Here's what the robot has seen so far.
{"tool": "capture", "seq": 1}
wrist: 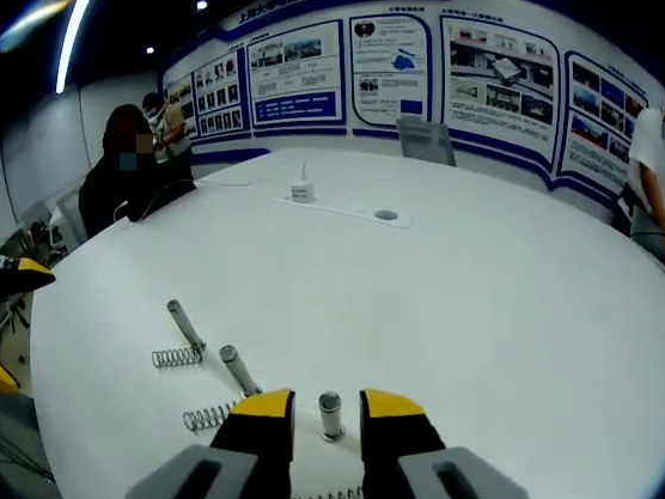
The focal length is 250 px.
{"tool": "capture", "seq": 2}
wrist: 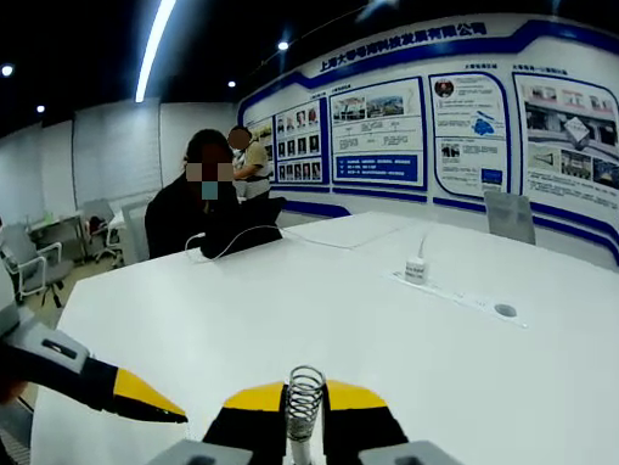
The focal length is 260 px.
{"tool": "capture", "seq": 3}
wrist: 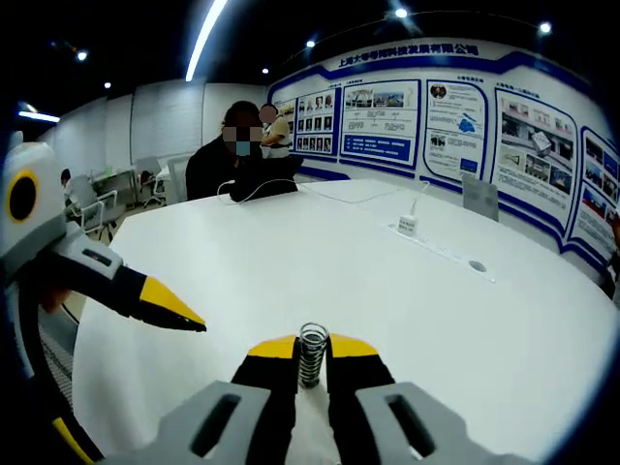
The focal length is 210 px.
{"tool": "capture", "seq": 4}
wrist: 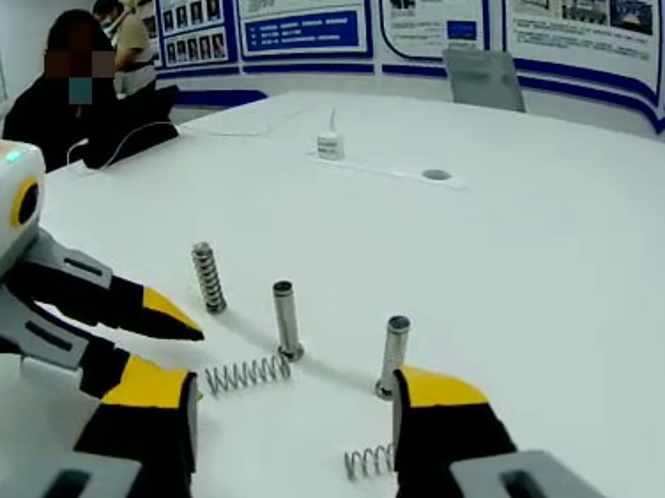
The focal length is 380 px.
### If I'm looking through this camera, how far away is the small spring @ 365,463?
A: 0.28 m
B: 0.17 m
B

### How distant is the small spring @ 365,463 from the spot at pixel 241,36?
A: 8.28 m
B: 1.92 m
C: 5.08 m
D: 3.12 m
D

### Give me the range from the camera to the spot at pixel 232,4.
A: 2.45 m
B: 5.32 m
A

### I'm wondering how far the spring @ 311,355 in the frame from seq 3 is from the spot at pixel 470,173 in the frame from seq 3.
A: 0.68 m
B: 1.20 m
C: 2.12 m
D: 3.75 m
C

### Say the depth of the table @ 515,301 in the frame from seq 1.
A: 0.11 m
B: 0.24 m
B

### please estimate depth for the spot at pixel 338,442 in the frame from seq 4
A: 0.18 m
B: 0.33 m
A

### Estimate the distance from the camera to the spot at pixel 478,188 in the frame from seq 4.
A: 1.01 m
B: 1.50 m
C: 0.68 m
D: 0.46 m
D

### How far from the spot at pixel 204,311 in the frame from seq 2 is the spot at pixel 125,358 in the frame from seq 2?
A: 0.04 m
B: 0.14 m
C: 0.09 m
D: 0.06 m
B

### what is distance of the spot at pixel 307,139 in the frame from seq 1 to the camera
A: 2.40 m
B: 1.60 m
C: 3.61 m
A

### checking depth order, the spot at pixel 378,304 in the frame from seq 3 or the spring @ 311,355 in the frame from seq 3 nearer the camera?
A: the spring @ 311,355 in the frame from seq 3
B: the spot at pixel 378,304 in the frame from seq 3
A

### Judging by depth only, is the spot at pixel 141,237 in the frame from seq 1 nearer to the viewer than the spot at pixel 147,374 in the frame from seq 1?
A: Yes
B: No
B

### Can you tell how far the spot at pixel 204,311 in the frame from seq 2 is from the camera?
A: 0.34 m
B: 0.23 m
A

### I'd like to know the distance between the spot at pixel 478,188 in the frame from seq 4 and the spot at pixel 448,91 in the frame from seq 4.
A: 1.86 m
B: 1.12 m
A

